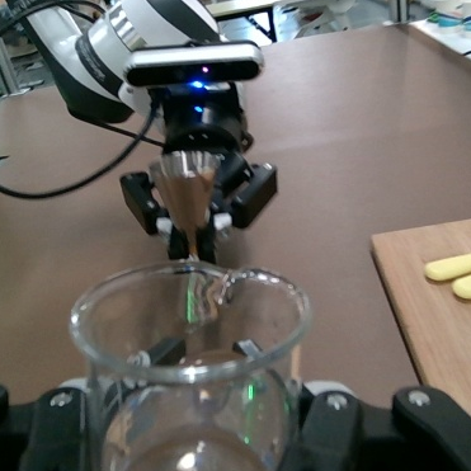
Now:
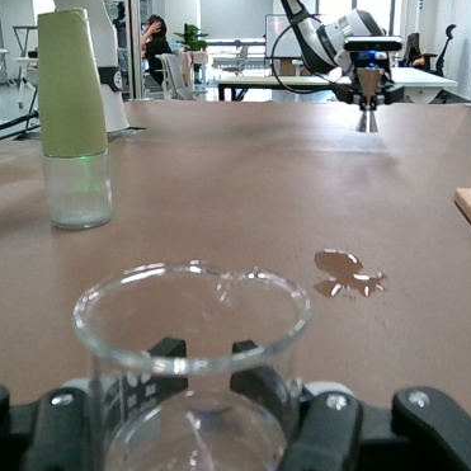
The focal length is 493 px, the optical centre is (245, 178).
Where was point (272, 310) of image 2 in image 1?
moved
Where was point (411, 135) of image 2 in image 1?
[324, 99]
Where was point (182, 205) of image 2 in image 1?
[14, 348]
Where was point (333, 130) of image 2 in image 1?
hidden
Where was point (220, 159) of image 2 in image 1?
[87, 210]
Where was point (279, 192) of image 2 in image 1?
hidden
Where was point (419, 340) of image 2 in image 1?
out of view
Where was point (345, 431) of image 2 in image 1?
on the gripper
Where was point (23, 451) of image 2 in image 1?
on the gripper
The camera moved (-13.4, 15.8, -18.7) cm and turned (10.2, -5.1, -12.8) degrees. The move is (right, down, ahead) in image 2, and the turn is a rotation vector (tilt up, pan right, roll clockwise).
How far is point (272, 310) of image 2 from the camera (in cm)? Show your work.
In image 1: it moved, so can't triangulate
Depth: about 14.2 cm
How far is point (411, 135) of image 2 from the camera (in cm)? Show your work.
In image 1: (324, 99)
Lens distortion: small
Corrected for the turn = (324, 99) rotated by (-10.2, 5.1, 12.8) degrees = (375, 211)
Parallax in y = 211 - 135 = 76 px
Pixels from centre = 211 - 178 = 33 px
Depth = (focal length * move down - pixels from centre * move ahead) / parallax = (493 * 15.8 - 33 * (-18.7)) / 76 = (7789.4 - (-617.1)) / 76 = 8406.5 / 76 = 110.6 cm
